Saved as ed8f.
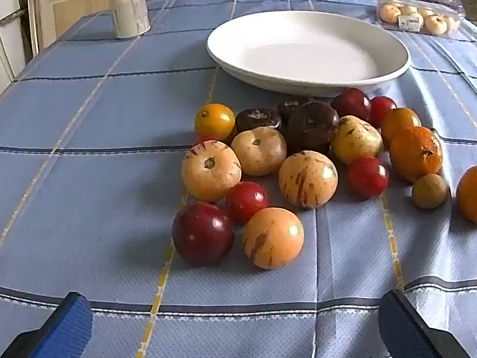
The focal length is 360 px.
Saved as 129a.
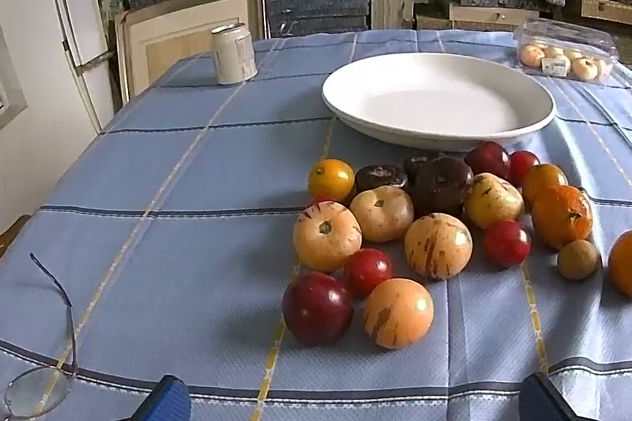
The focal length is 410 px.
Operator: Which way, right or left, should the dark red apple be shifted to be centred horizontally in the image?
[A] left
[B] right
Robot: [A]
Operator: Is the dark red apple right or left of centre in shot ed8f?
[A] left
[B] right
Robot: [B]
